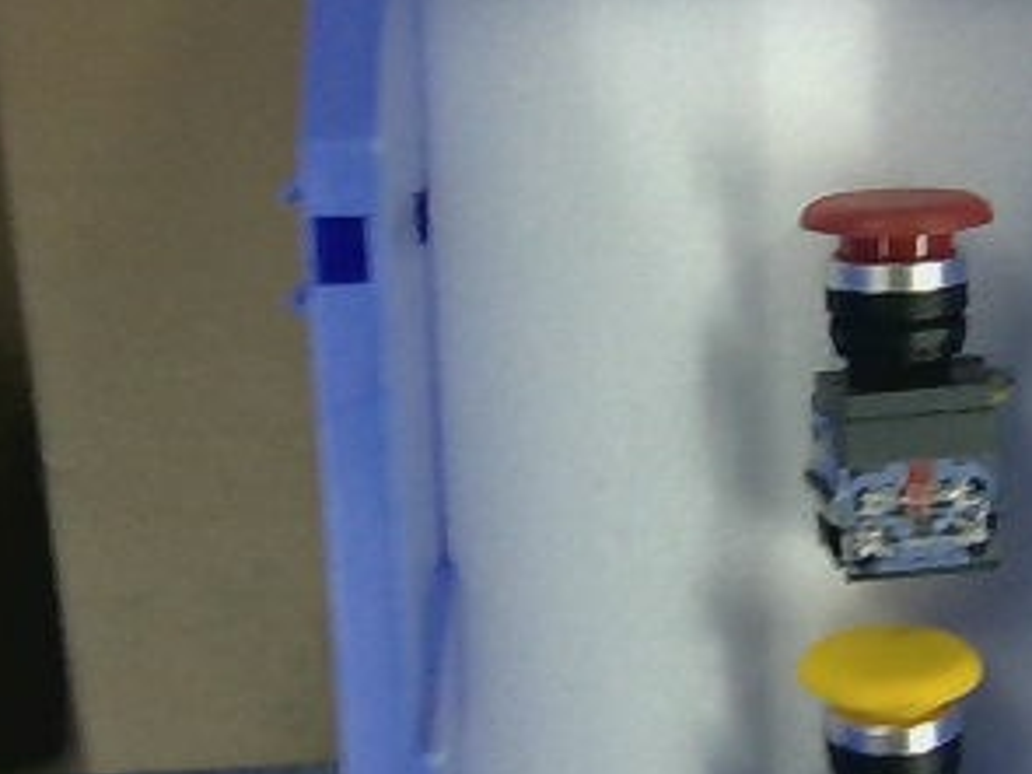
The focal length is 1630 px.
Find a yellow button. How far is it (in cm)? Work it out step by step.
Position in the image: (890, 677)
Edge pixels: (799, 674), (981, 674)
Span in pixels = 981 - 799 = 182 px
Physical span ~ 3.8 cm
Depth = focal length * physical span / span in pixels = 1630 * 3.8 / 182 = 34.0 cm
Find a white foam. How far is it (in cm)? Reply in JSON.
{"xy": [648, 99], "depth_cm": 34.5}
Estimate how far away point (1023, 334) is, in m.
0.357
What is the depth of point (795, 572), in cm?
36.3
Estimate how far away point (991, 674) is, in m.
0.369
